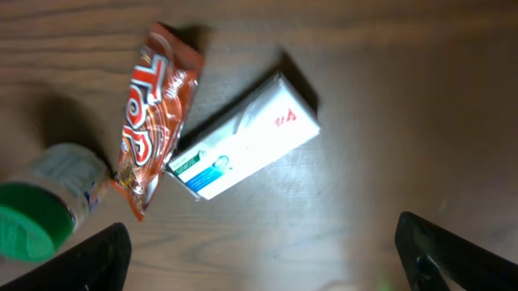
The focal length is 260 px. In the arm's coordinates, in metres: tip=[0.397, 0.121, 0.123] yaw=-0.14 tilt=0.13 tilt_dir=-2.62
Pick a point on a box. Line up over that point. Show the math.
Box: at (270, 124)
Spot straight below the gripper: (273, 119)
Offset right in the image ≈ -0.001 m
Offset up in the image ≈ -0.005 m
Image right, in the arm's axes = (cos(yaw), sin(yaw)) = (cos(-0.14), sin(-0.14)) = (0.990, -0.140)
Image up, in the arm's axes = (-sin(yaw), cos(yaw)) = (0.140, 0.990)
Move = offset right × image right + offset up × image up = -0.001 × (0.990, -0.140) + (-0.005) × (0.140, 0.990) = (-0.002, -0.005) m
Goal = tip + move = (0.397, 0.121) + (-0.002, -0.005) = (0.395, 0.116) m
Length of the move = √((-0.002)² + (-0.005)²) = 0.005 m
Lined up before moving (within 0.02 m)? 0.005 < 0.02, so yes
